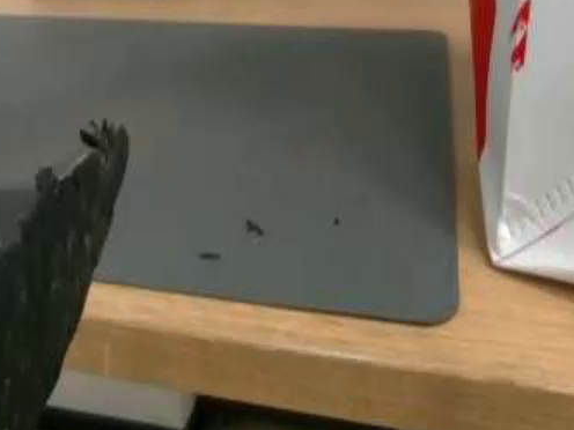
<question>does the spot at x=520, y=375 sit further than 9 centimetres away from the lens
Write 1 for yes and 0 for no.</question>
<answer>1</answer>
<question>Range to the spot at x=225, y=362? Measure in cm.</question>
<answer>24.9 centimetres</answer>
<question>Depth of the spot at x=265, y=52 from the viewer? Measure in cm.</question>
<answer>55.0 centimetres</answer>
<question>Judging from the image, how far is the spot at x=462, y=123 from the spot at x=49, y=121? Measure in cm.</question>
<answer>30.7 centimetres</answer>
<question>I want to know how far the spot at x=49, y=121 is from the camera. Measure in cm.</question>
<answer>43.0 centimetres</answer>
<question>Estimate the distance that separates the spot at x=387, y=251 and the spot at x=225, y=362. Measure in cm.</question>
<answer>9.0 centimetres</answer>
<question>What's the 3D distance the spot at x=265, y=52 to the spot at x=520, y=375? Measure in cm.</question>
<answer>38.7 centimetres</answer>
